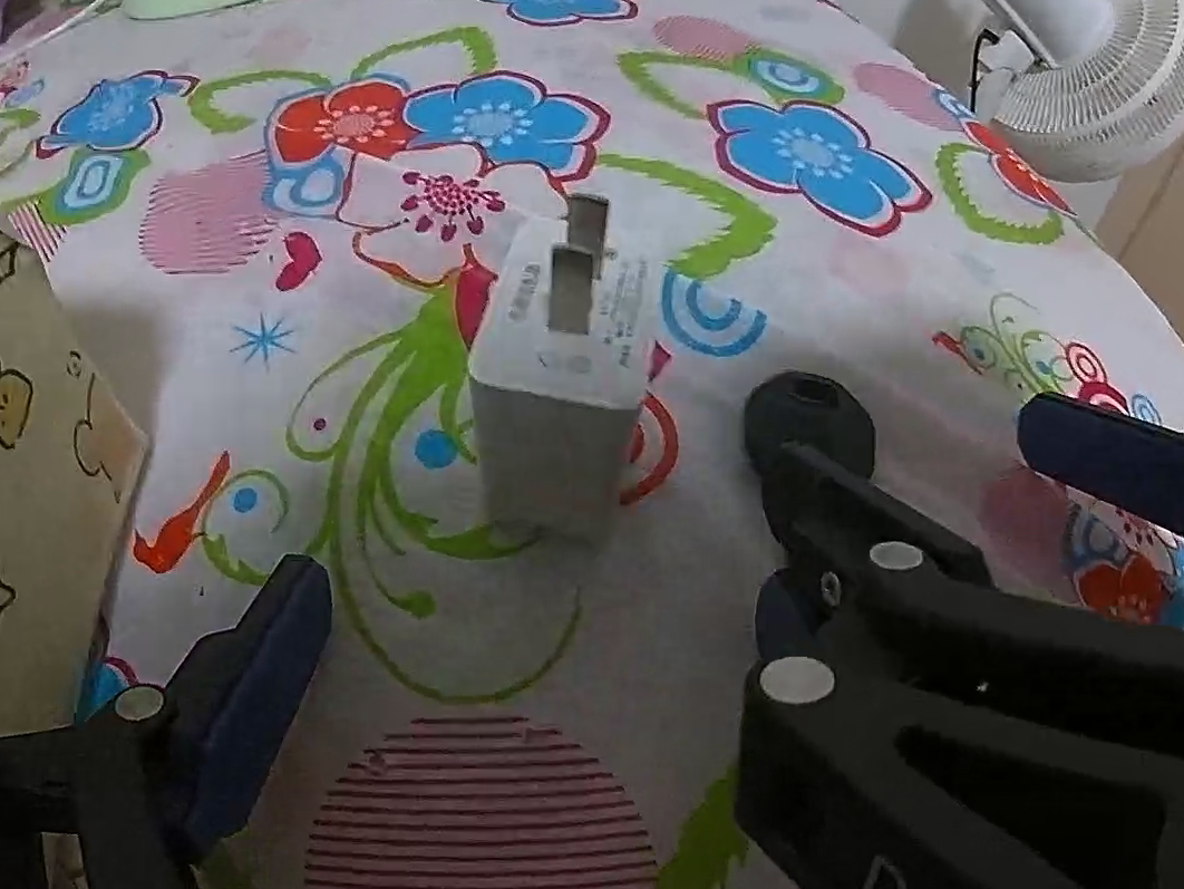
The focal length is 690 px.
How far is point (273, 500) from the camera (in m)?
0.133
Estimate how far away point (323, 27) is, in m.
0.287
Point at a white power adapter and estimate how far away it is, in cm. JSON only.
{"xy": [559, 358], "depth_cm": 10.1}
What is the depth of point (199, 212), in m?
0.193
